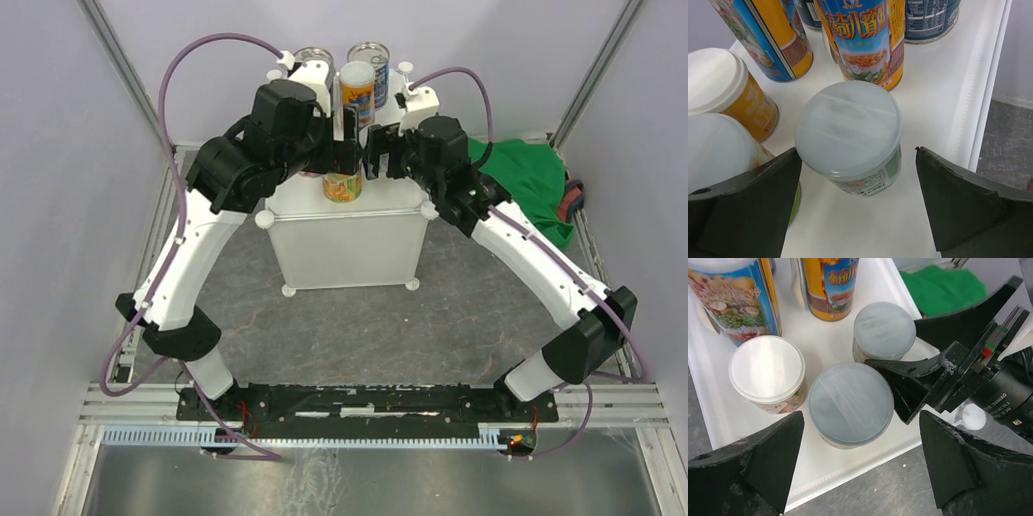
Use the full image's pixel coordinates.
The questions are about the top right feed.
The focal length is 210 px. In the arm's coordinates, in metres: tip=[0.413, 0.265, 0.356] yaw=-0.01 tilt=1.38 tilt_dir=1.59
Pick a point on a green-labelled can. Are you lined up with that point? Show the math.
Green-labelled can: pixel (848, 131)
Going straight down, the gripper lands at: (858, 153)
Error right in the image ≈ -0.001 m
Error up in the image ≈ 0.002 m
Image right, in the arm's axes = (cos(yaw), sin(yaw)) = (cos(-0.01), sin(-0.01)) = (1.000, -0.010)
Image up, in the arm's axes = (-sin(yaw), cos(yaw)) = (0.010, 1.000)
Move = error right · image right + error up · image up = -0.001 · (1.000, -0.010) + 0.002 · (0.010, 1.000) = (-0.001, 0.002) m
Goal = tip + move = (0.413, 0.265) + (-0.001, 0.002) = (0.412, 0.267) m
Distance to move = √((-0.001)² + 0.002²) = 0.002 m
Lined up (within 0.02 m)? 0.002 < 0.02, so yes
